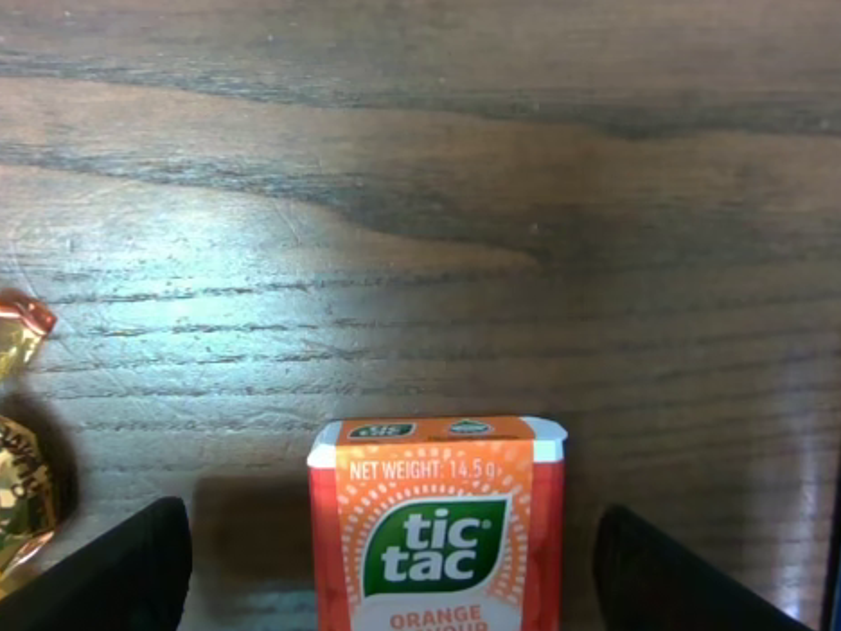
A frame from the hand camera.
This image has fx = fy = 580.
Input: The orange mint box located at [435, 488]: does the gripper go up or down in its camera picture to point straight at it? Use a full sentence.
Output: Going by the hand-eye camera, the hand must shift toward the orange mint box up.
